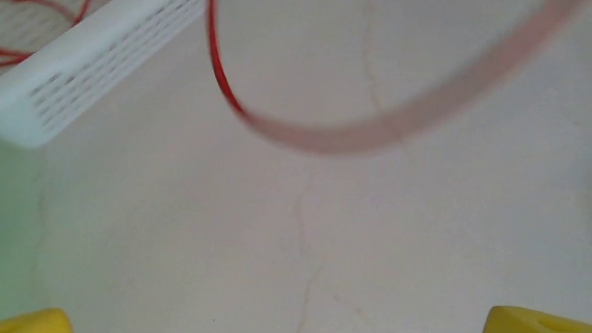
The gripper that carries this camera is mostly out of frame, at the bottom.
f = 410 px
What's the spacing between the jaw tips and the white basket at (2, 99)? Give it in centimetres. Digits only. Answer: 15.3
